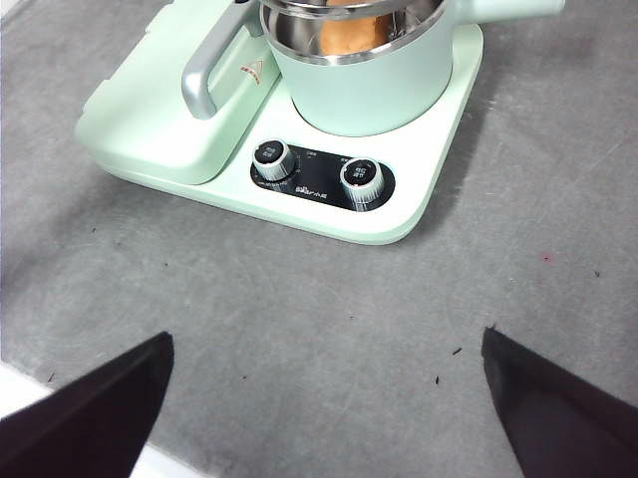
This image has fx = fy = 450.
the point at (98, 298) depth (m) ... 0.447
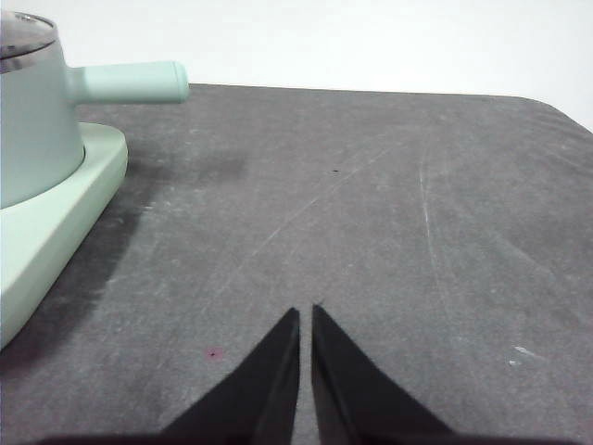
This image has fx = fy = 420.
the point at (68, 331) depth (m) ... 0.256
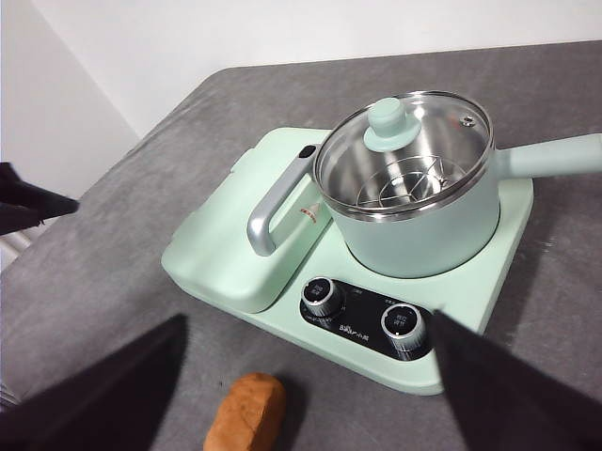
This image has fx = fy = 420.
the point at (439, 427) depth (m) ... 0.348
